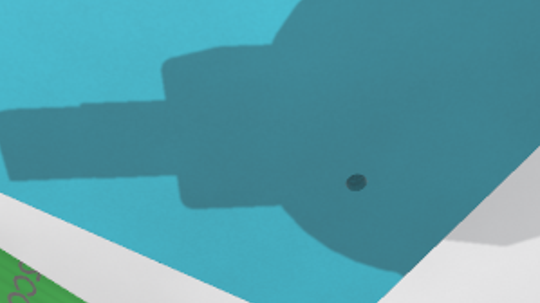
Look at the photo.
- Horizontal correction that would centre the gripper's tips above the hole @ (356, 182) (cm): 3.2 cm
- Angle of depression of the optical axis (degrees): 55°
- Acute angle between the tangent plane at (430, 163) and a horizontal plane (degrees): 0°
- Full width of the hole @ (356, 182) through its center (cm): 0.4 cm
